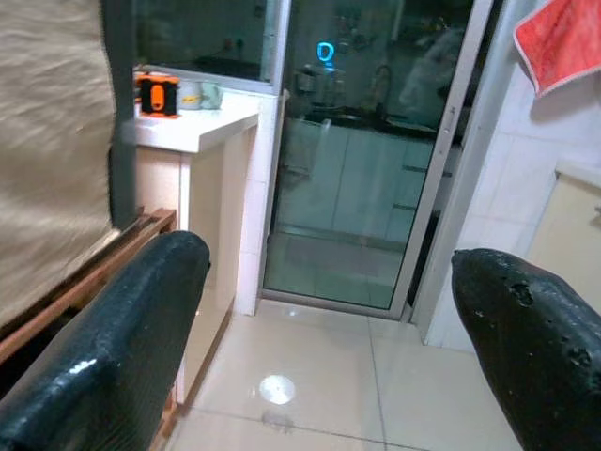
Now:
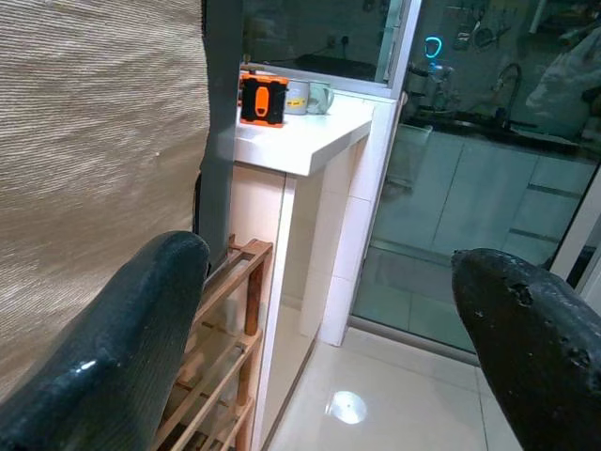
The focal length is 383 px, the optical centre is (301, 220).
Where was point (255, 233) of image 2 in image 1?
[160, 202]
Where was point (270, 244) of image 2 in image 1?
[174, 210]
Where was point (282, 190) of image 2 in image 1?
[179, 166]
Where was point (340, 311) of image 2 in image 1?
[250, 283]
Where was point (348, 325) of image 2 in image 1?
[260, 297]
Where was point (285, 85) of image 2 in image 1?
[175, 83]
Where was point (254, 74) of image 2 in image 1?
[150, 75]
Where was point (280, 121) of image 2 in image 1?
[174, 113]
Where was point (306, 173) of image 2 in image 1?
[196, 150]
